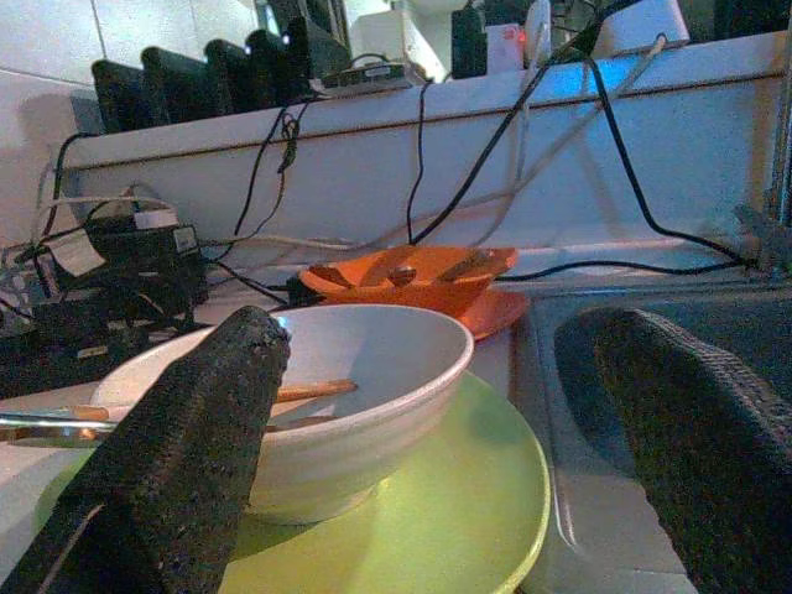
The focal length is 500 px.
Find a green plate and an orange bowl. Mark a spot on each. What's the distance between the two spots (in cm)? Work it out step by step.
Green plate: pixel (454, 522), depth ≈ 19.9 cm
Orange bowl: pixel (366, 272), depth ≈ 51.3 cm
Offset across the image ≈ 12.8 cm
Depth offset = 51.3 − 19.9 = 31.4 cm
Straight-line distance = √(offset across the image² + depth offset²) = √(12.8² + 31.4²) = 33.9 cm
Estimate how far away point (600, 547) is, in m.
0.189
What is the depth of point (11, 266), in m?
0.621
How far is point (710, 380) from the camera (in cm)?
6.9
